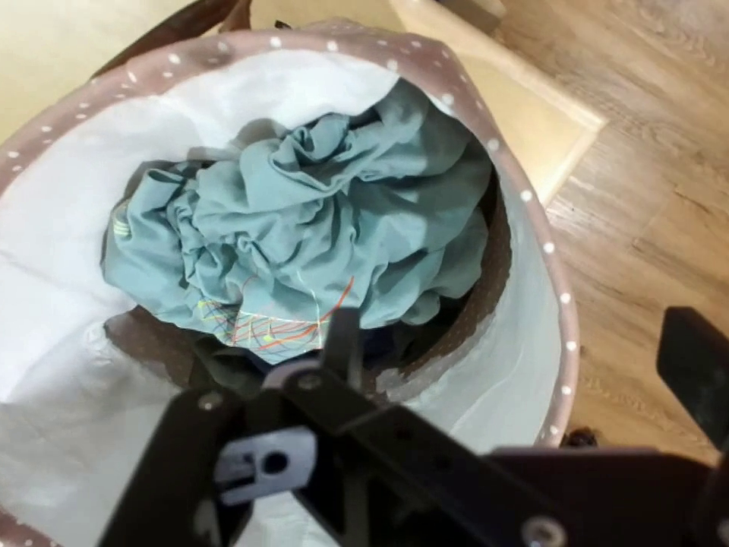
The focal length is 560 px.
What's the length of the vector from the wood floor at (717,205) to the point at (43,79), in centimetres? 125.9 cm
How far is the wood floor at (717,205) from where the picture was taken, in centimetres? 117.8 cm
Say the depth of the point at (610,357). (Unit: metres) 1.375 m
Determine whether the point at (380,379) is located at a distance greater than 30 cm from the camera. Yes
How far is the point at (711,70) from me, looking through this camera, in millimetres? 1064 mm
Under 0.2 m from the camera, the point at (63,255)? No
